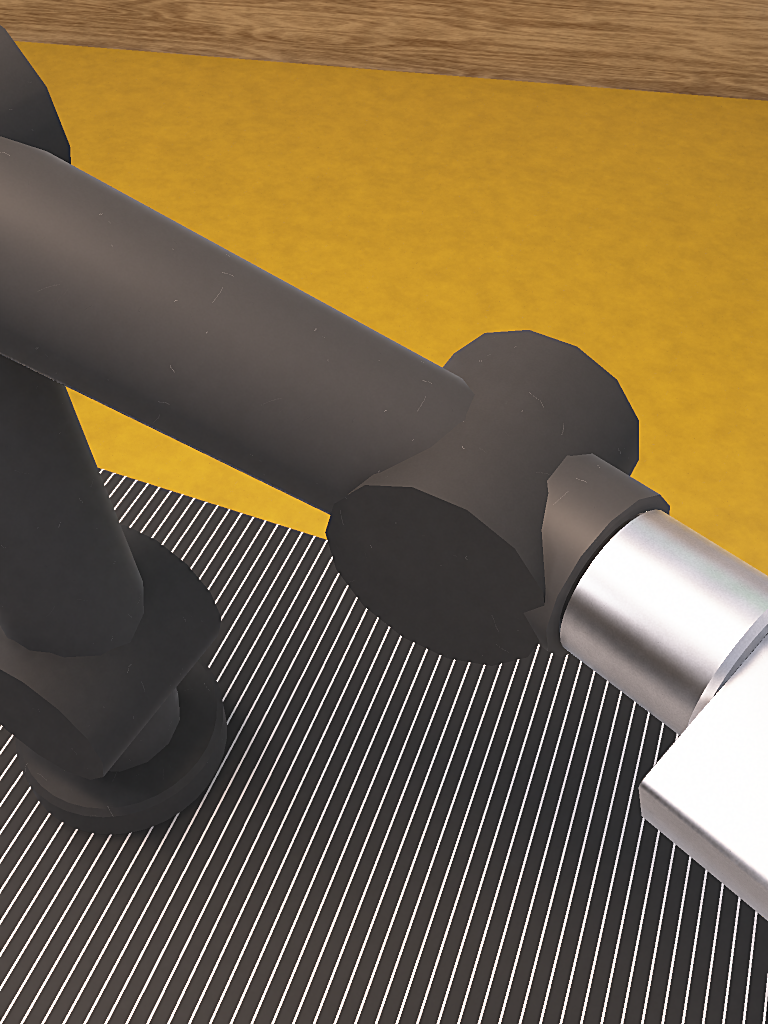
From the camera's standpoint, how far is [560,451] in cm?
40.0

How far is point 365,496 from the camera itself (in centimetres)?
39.3

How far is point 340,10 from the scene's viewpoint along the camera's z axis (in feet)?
10.05

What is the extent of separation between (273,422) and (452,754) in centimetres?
37.5

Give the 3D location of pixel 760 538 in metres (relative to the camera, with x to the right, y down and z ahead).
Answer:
(0.741, 0.052, 1.892)

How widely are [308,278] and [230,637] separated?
1809mm

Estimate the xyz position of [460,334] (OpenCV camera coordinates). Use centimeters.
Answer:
(18.2, -42.1, 228.4)

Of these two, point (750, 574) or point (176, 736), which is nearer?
point (750, 574)

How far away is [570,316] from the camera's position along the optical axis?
7.686 ft

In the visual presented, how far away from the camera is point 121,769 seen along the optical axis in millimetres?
624

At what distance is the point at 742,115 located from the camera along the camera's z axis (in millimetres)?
3058

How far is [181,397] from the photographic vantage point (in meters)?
0.38

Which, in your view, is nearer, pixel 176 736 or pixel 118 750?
pixel 118 750

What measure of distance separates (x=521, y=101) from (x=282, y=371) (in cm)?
301.5

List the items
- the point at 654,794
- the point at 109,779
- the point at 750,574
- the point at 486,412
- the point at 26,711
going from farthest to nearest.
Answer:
1. the point at 109,779
2. the point at 26,711
3. the point at 486,412
4. the point at 750,574
5. the point at 654,794

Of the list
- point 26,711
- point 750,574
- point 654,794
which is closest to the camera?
point 654,794

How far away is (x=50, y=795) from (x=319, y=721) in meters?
0.19

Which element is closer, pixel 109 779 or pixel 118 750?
pixel 118 750

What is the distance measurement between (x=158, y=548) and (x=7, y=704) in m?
0.12

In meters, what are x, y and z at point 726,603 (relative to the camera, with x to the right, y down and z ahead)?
(0.124, 0.033, 0.349)

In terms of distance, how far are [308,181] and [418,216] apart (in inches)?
13.70

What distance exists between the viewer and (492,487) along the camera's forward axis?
0.38m

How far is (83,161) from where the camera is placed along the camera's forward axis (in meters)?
2.75
